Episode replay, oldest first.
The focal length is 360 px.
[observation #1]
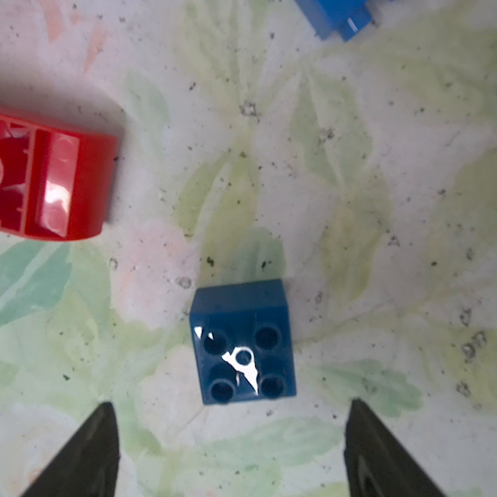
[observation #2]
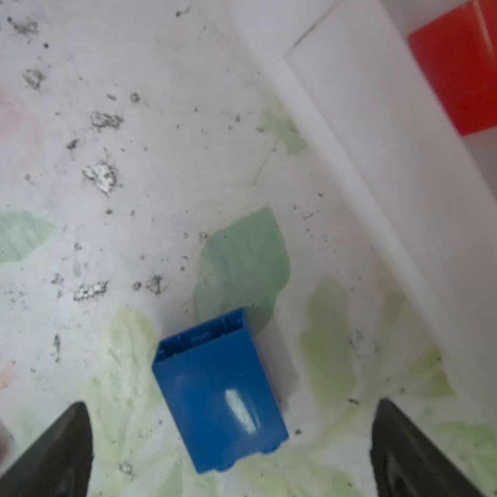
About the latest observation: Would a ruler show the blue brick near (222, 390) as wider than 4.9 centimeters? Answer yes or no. no
